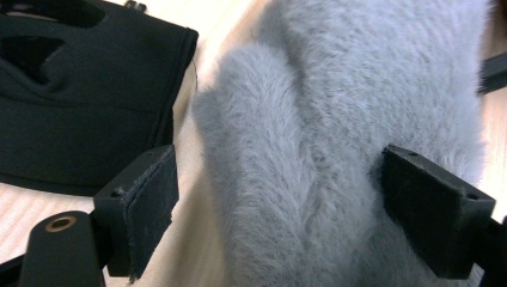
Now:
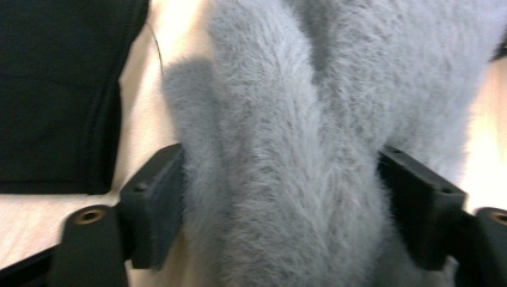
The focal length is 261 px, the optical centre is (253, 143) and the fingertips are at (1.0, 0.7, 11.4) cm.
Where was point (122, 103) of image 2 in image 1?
[174, 125]
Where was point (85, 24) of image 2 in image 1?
[148, 62]
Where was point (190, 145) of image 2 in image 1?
[219, 161]
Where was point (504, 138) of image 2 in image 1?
out of view
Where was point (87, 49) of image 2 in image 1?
[149, 82]
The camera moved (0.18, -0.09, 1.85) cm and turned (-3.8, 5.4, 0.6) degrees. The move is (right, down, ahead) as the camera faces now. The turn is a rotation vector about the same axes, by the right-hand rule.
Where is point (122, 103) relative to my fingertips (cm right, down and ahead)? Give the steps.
Same point in image 1: (174, 125)
Lens distortion: small
With the camera's turn undone = (174, 125) rotated by (3.8, -5.4, -0.6) degrees = (145, 108)
Disparity in x = 145 - 122 = 23 px
Pixels from centre = 145 - 253 = -108 px
Depth = (focal length * move right - pixels from centre * move ahead) / disparity = (261 * 0.18 - (-108) * 1.85) / 23 = (46.98 - (-199.8)) / 23 = 246.78 / 23 = 10.7 cm
Right of the camera = (x - centre x) * depth / focal length = (122 - 253) * 10.7 / 261 = -5.4 cm
Down from the camera = (y - centre y) * depth / focal length = (103 - 143) * 10.7 / 261 = -1.6 cm
From the fingertips = (right, down, depth) - fingertips = (-5.4, -1.6, 10.7) - (1.0, 0.7, 11.4) = (-6.4, -2.3, -0.7) cm
Would closing now pinch that exact spot? no
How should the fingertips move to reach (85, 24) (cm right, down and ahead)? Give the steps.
Same point in image 1: (148, 62)
Lens distortion: small
With the camera's turn undone = (148, 62) rotated by (3.8, -5.4, -0.6) degrees = (114, 40)
Disparity in x = 114 - 85 = 29 px
Pixels from centre = 114 - 253 = -139 px
Depth = (focal length * move right - pixels from centre * move ahead) / disparity = (261 * 0.18 - (-139) * 1.85) / 29 = (46.98 - (-257.15)) / 29 = 304.13 / 29 = 10.5 cm
Right of the camera: about -6.9 cm
Down from the camera: about -4.9 cm
From the fingertips = (right, down, depth) - fingertips = (-6.9, -4.9, 10.5) - (1.0, 0.7, 11.4) = (-7.9, -5.6, -0.9) cm
Would closing now pinch that exact spot? no
